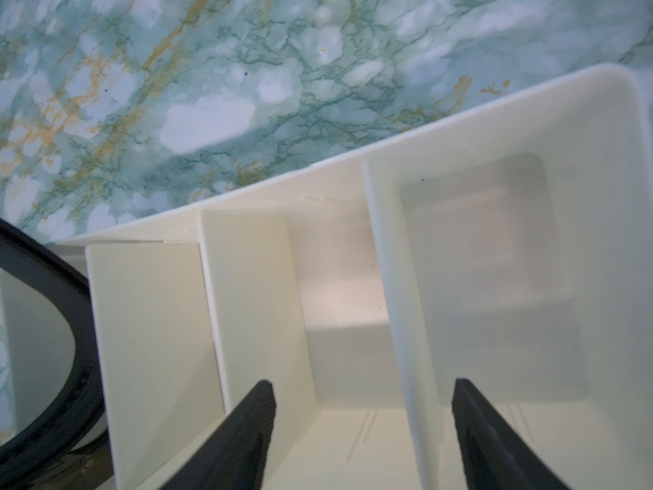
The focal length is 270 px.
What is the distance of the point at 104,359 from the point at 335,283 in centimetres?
12.2

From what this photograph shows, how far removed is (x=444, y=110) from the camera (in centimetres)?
14.1

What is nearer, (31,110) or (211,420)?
(211,420)

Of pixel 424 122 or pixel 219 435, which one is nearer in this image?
pixel 219 435

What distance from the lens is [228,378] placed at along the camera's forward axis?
126 mm

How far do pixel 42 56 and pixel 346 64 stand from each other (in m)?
0.30

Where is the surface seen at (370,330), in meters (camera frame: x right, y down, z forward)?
(0.027, 0.046, 0.157)

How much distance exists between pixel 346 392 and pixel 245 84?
196 millimetres

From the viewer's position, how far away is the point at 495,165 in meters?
0.13

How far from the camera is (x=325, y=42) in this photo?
0.551ft

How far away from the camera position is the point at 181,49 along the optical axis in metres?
0.21

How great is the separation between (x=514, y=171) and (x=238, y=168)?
166 mm

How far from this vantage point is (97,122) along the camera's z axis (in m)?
0.25

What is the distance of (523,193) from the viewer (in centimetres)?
12.6

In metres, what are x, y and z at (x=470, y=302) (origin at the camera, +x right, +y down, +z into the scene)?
(0.076, 0.028, 0.136)

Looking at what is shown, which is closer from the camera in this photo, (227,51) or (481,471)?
(481,471)

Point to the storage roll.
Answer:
[500,123]

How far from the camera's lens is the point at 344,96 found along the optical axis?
0.536 feet
